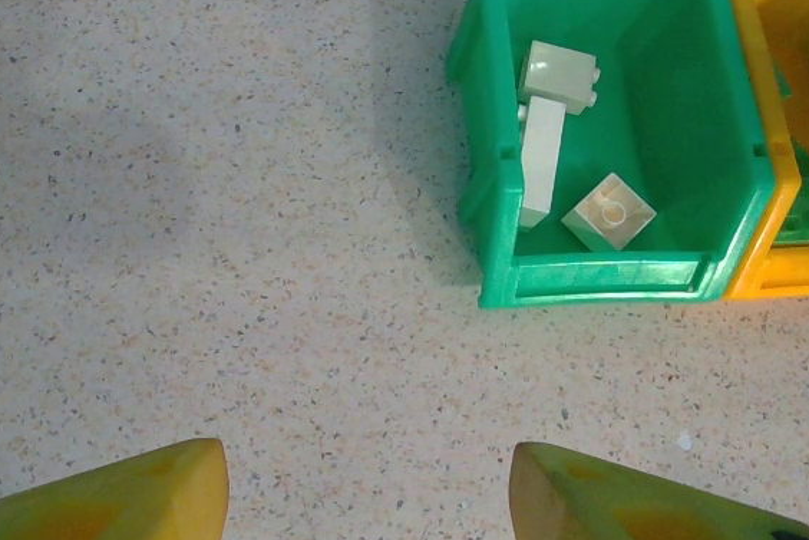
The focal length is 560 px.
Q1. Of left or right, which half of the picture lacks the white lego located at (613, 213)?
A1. Left

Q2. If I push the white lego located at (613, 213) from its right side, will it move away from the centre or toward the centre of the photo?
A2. Toward the centre

